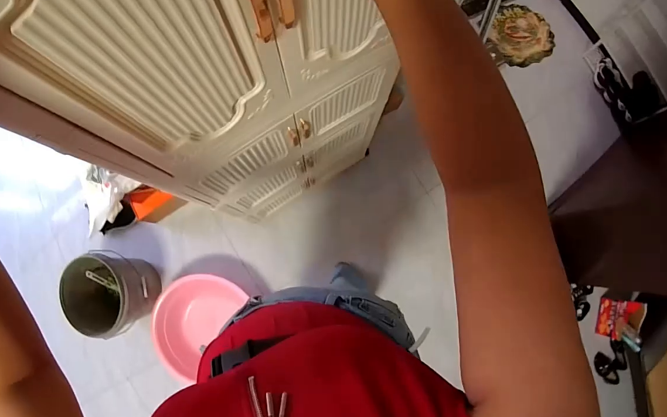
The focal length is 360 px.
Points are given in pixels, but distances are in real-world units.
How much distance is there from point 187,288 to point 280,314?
3.483ft

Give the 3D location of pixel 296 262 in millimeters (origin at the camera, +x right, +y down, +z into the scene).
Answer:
(-146, 212, 1409)

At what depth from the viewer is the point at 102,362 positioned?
131.2 cm

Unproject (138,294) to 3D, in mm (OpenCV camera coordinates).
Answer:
(-700, 310, 1138)

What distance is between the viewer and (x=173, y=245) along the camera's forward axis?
1408mm

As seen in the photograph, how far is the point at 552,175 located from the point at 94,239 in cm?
209.9

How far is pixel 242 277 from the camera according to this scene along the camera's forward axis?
4.606 ft

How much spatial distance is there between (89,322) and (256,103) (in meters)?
1.151

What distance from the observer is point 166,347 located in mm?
1229

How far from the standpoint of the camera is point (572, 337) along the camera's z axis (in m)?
0.184

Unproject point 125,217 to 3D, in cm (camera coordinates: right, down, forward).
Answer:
(-86.7, 2.9, 133.2)

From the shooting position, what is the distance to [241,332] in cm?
39.9

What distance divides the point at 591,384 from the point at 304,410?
0.203 metres

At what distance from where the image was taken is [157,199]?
4.200 ft

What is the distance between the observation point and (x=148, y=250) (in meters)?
1.417

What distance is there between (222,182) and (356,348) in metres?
0.536

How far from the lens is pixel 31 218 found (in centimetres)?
137.2
